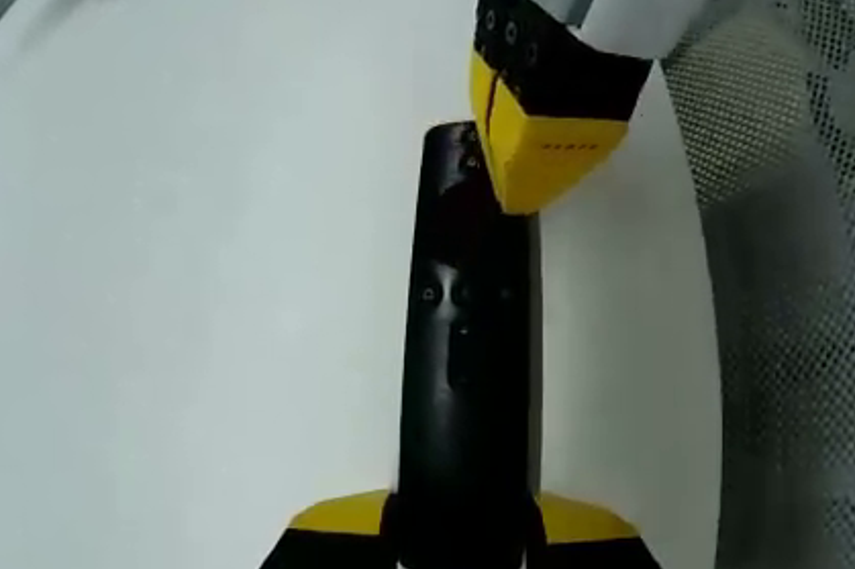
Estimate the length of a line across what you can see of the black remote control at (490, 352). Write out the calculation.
Physical size ≈ 4.1 cm
Endpoints: (407, 344), (539, 357)
Size in pixels = √((539 − 407)² + (357 − 344)²) = 133 px
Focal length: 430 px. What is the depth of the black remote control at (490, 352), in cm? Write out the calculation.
Distance = focal length × physical size ÷ size in pixels = 430 × 4.1 ÷ 133 = 13.3 cm
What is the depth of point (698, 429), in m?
0.130
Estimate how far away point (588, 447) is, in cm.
13.0
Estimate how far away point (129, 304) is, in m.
0.145
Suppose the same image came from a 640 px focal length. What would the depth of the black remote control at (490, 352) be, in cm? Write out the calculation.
Distance = focal length × physical size ÷ size in pixels = 640 × 4.1 ÷ 133 = 19.7 cm
